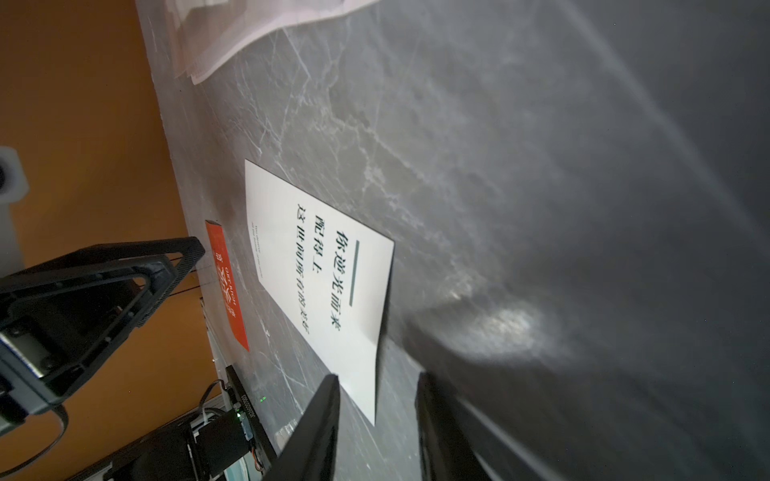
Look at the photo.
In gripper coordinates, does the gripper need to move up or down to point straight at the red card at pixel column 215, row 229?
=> down
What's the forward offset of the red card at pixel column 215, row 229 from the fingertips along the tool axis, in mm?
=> around 213 millimetres
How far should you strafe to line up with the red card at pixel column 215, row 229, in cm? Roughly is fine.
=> 19 centimetres to the left
